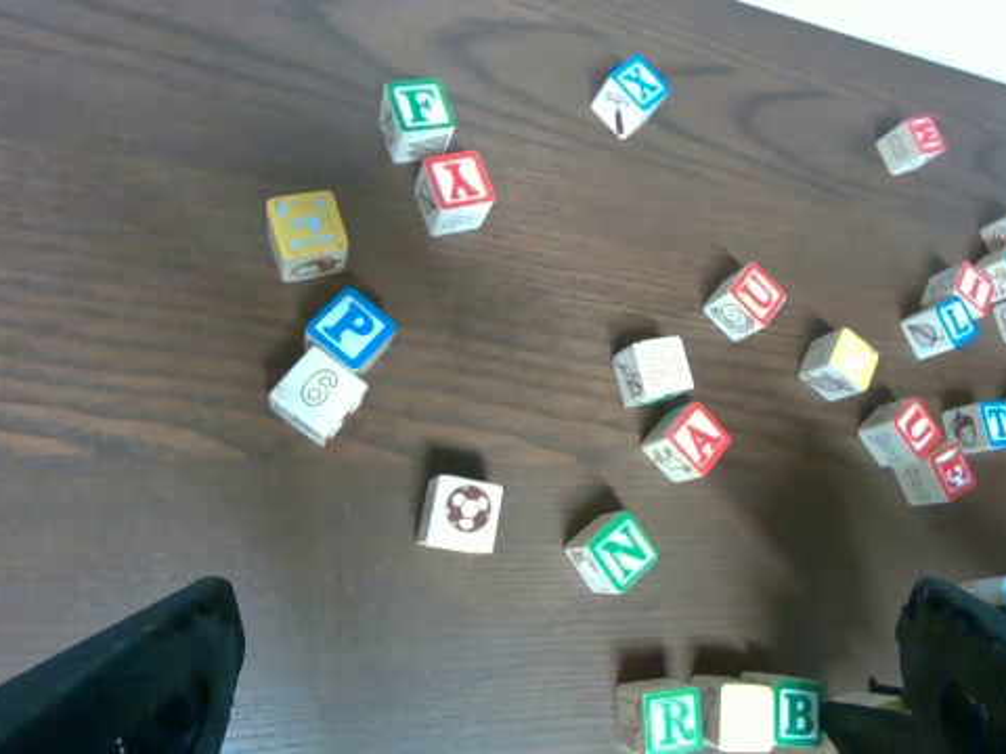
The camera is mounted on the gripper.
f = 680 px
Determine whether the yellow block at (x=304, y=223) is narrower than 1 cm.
no
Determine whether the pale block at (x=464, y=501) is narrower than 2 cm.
no
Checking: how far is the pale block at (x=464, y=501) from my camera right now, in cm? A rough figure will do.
30 cm
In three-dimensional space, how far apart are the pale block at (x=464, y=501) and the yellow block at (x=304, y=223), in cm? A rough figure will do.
15 cm
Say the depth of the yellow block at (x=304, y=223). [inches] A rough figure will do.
12 in
